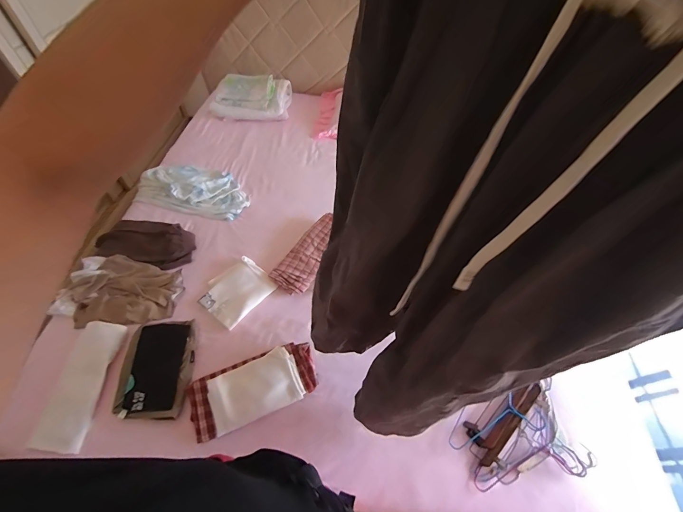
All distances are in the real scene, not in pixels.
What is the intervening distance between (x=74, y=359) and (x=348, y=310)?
85.2 centimetres

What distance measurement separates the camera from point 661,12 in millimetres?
158

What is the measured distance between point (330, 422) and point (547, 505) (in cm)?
59.5

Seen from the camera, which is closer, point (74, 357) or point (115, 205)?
point (74, 357)

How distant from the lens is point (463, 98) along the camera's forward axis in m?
0.25

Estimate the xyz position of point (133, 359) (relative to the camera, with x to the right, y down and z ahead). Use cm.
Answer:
(-61.6, 30.6, 91.8)

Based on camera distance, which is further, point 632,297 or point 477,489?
point 477,489

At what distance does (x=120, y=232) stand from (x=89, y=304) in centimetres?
31.1

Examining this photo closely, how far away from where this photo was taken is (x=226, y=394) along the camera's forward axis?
0.88 m

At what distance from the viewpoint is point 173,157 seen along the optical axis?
1.51 m

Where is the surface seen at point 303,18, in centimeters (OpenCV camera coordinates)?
(-19.6, -123.3, 161.0)

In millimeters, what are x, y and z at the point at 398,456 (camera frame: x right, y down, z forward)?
(158, 559, 863)

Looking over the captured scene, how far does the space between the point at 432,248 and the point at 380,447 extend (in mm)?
736

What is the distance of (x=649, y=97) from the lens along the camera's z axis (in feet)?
0.56

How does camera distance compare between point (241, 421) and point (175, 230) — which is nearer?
point (241, 421)

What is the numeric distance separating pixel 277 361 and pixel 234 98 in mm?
1374

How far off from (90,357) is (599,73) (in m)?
1.21

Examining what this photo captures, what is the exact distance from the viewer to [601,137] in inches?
7.75

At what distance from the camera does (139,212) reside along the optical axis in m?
1.28

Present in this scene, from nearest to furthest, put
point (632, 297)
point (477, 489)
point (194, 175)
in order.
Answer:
1. point (632, 297)
2. point (477, 489)
3. point (194, 175)

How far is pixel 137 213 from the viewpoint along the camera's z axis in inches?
50.56

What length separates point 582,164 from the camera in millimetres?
211

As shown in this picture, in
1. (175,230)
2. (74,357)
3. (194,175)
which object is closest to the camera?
(74,357)
